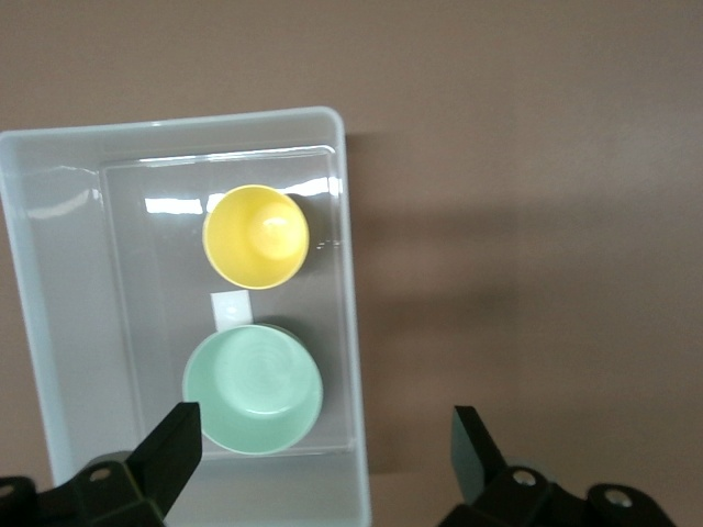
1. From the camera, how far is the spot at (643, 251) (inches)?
Somewhere near 15.5 in.
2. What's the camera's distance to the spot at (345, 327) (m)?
The camera is 0.410 m from the spot at (345, 327).
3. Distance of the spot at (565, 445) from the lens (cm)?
About 42.2 cm.
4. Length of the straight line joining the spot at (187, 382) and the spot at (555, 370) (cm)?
They're about 34.5 cm apart.
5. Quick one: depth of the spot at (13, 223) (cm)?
It's about 30.2 cm away.
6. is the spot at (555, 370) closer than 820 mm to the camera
Yep
